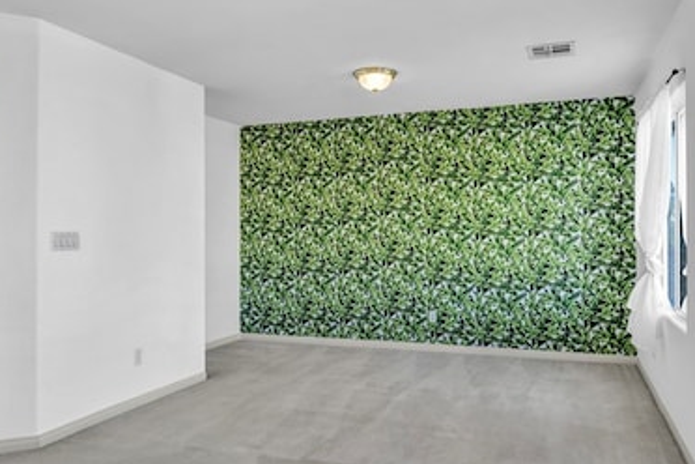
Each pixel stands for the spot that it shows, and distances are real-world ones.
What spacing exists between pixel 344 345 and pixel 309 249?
1182 mm

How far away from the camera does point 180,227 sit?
5103 millimetres

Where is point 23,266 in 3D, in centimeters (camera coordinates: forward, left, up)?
(373, 202, -22)

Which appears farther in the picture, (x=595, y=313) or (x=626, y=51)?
(x=595, y=313)

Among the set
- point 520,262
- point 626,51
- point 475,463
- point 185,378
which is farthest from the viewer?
point 520,262

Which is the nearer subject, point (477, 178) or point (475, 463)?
point (475, 463)

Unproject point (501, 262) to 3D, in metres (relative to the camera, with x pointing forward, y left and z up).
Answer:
(6.08, -1.63, -0.33)

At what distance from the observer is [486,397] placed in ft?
15.0

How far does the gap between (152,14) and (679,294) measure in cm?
397

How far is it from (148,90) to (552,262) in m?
4.11

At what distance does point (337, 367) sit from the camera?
222 inches

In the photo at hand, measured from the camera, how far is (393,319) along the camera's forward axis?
257 inches

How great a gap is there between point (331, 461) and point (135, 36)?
3.04 metres

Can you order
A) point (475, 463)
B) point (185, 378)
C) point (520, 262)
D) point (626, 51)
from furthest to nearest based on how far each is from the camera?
point (520, 262)
point (185, 378)
point (626, 51)
point (475, 463)

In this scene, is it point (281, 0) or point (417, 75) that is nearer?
point (281, 0)

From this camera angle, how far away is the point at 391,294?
654 centimetres

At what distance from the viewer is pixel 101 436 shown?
3841 mm

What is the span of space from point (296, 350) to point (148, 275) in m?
2.22

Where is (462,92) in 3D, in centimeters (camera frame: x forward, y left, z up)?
(550, -109, 131)

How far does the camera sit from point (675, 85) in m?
3.40

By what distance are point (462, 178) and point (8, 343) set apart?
4365 millimetres

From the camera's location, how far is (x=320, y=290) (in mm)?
6837

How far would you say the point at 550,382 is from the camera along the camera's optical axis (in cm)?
498
